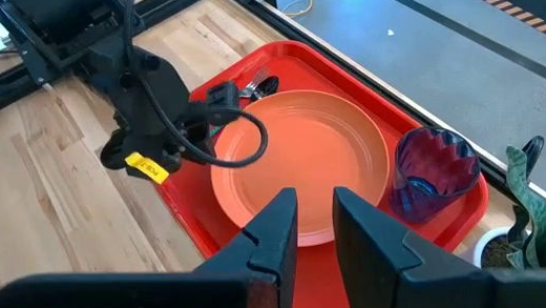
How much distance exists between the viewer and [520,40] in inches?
68.07

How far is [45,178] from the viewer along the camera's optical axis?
56.1cm

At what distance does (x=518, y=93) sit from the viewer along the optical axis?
1553 mm

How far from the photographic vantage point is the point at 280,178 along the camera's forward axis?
50.7 centimetres

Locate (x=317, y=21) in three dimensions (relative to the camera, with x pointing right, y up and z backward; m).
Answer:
(0.271, 0.799, -2.019)

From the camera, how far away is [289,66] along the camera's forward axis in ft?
2.051

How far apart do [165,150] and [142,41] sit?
46.8cm

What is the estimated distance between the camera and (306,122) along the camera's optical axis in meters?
0.550

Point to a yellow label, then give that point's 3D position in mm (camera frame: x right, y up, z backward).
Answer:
(146, 167), at (-126, -13, -344)

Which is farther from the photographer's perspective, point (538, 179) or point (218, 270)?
point (538, 179)

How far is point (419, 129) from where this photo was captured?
15.32 inches

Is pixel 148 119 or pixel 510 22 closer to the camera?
pixel 148 119

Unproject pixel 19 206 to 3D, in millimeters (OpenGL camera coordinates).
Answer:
(-392, -81, -539)

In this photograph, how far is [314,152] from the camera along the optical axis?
0.522 metres

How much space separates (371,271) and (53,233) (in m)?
0.559

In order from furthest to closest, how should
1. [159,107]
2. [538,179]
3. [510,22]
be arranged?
[510,22]
[538,179]
[159,107]

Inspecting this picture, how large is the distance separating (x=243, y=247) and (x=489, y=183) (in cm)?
49.1

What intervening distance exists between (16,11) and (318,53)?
1.513 ft

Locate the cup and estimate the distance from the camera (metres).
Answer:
[434, 171], 0.423 metres
